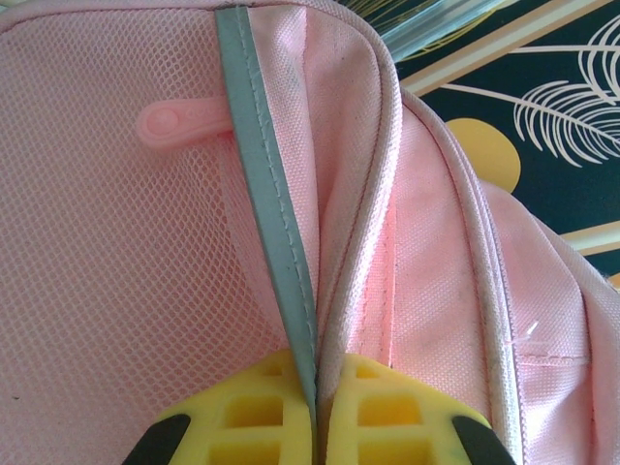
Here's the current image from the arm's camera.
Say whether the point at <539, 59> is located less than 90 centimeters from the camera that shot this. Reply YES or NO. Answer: YES.
